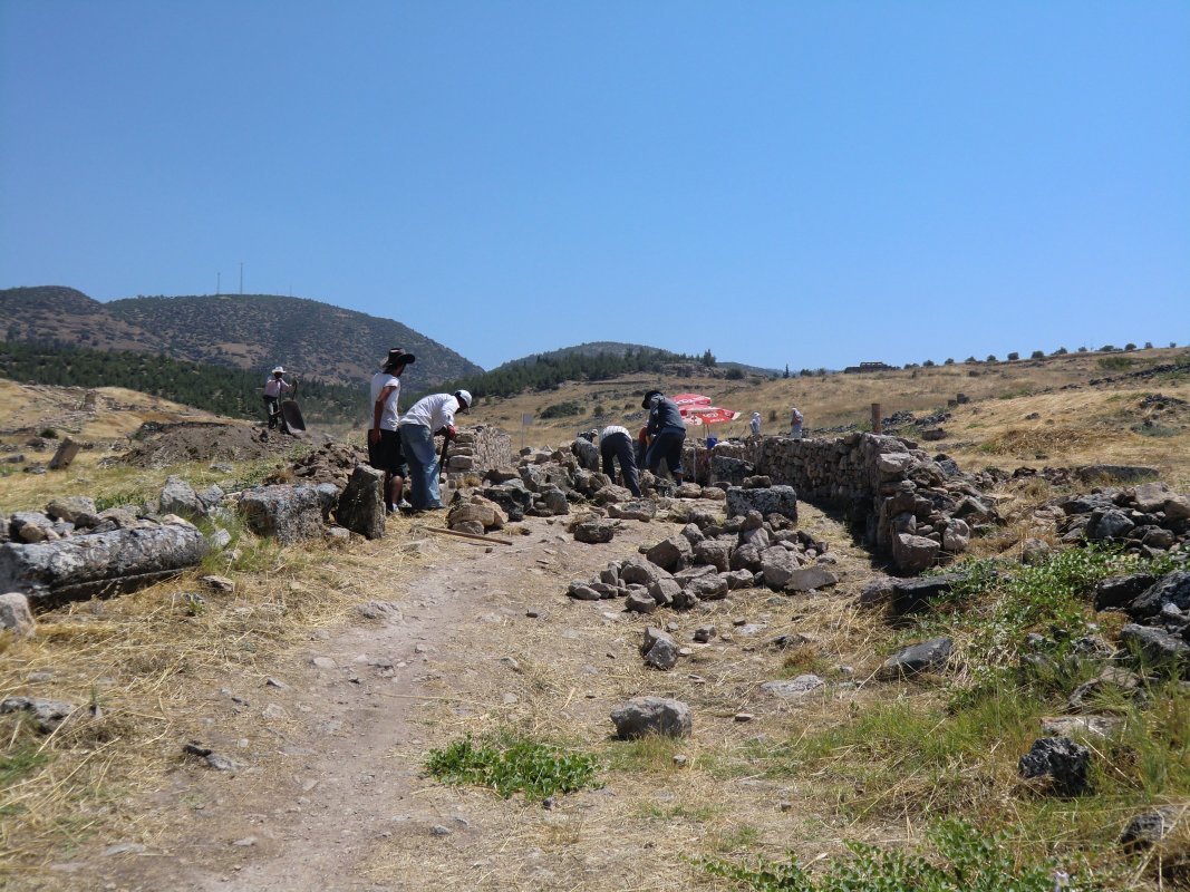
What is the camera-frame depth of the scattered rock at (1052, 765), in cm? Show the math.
Edges: (1017, 766), (1090, 766)
Physical size across the line of sight ~ 27.2 cm
Size in pixels = 1090 - 1017 = 73 px
Focal length ~ 950 px
Distance = focal length * physical size / size in pixels = 950 * 27.2 / 73 = 354.0 cm
